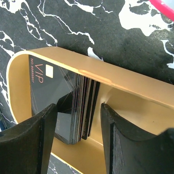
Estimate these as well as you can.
- The gripper tips — how far from the credit cards @ column 53, row 81? I need it in mm. Roughly is fine. Just the number.
= 34
- Determine if the tan tray @ column 153, row 92 is positioned left of the end effector.
= no
